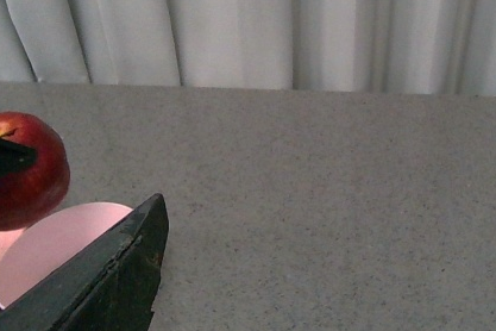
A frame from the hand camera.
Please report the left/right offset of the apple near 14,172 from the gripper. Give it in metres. It's 0.183 m to the left.
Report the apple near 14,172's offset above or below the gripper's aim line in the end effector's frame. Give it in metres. Go 0.105 m down.
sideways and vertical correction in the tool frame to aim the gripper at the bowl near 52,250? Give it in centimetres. Move the gripper 24.1 cm to the left and 25.6 cm down.
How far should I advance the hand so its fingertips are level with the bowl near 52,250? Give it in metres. Still 0.218 m.
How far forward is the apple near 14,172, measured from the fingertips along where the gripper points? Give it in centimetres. Around 14.1 cm forward.
